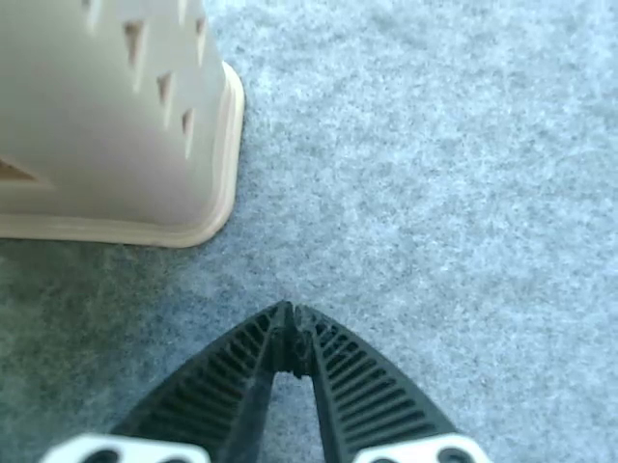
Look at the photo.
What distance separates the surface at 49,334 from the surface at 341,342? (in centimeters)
Close to 10.3 cm.

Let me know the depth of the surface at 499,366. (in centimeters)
Roughly 14.2 cm.

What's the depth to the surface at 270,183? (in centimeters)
The surface at 270,183 sits about 15.7 cm away.

